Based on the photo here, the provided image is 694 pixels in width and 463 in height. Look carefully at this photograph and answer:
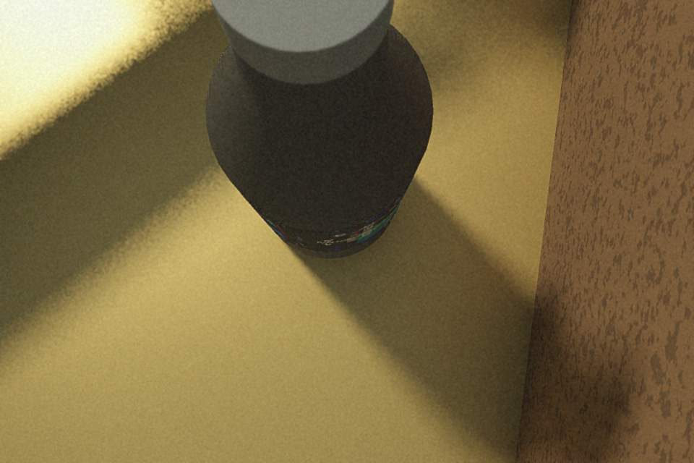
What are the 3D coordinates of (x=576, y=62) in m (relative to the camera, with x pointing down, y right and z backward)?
(-0.069, 0.094, -0.333)

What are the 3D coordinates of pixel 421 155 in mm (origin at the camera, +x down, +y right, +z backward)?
(-20, 19, -210)

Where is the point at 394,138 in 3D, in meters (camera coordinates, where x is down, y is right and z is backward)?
(-0.022, 0.011, -0.190)

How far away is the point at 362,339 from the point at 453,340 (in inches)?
1.52

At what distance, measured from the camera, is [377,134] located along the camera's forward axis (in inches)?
7.17

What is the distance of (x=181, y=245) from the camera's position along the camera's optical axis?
34.8 cm

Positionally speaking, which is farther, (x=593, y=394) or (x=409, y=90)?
(x=593, y=394)

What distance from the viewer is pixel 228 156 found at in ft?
0.664

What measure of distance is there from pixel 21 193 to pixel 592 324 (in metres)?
0.242

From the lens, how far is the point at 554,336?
0.305m

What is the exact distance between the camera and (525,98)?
35.5 cm

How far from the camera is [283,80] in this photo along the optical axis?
135mm

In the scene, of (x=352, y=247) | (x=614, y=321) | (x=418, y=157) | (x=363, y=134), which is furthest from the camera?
(x=352, y=247)

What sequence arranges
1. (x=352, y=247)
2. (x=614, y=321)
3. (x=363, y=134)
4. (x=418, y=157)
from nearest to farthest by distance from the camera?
1. (x=363, y=134)
2. (x=418, y=157)
3. (x=614, y=321)
4. (x=352, y=247)

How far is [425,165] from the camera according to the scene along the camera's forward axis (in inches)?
13.84

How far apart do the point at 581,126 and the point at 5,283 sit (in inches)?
9.71

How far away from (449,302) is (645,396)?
0.467 feet

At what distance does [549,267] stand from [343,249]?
87mm

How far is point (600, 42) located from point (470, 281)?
11.0 cm

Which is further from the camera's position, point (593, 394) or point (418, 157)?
point (593, 394)

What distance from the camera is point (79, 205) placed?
34.9 cm

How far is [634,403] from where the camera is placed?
215mm
